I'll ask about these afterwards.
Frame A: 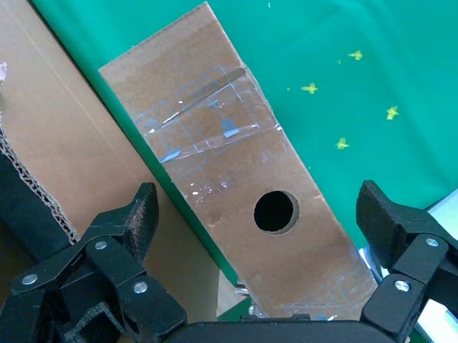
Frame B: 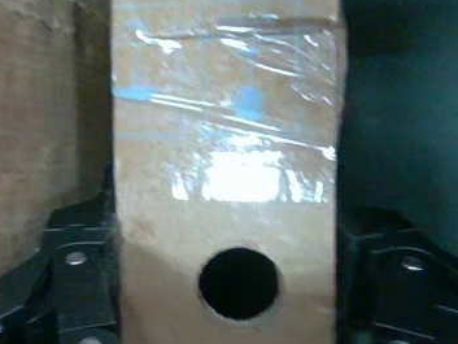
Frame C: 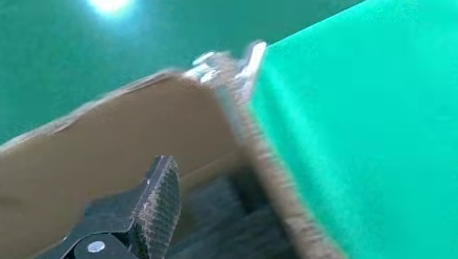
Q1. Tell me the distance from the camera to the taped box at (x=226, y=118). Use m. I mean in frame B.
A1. 0.135 m

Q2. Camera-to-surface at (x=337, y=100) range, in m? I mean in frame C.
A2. 0.443 m

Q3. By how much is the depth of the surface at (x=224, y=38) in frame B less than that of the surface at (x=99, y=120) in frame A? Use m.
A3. 0.186 m

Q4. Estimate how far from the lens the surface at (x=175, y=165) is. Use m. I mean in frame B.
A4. 0.137 m

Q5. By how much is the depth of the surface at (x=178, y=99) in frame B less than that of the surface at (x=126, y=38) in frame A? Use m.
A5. 0.207 m

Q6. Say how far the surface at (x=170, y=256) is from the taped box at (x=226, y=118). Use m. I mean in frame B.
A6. 0.036 m

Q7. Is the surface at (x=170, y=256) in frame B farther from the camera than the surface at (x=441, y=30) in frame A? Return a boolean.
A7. False

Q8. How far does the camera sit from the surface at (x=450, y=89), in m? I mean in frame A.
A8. 0.371 m

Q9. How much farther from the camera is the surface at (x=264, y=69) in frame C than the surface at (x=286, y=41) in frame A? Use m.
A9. 0.113 m

